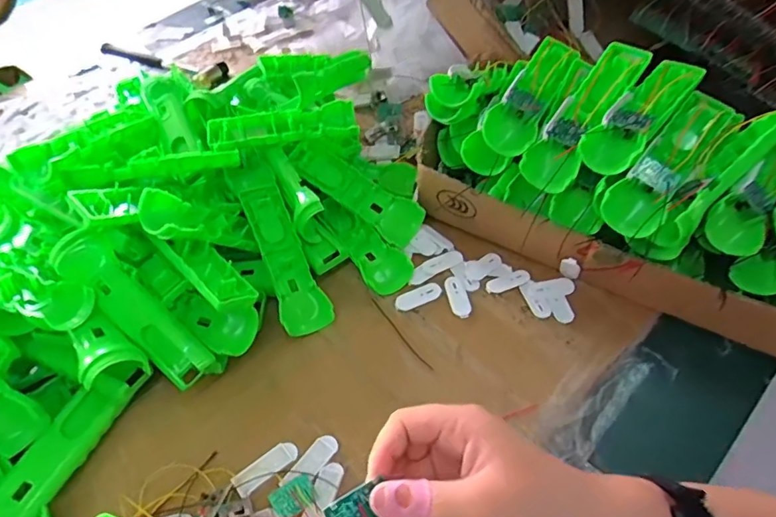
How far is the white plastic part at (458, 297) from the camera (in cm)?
53.4
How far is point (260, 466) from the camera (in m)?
0.44
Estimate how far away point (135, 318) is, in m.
0.44
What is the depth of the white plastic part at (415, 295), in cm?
53.4
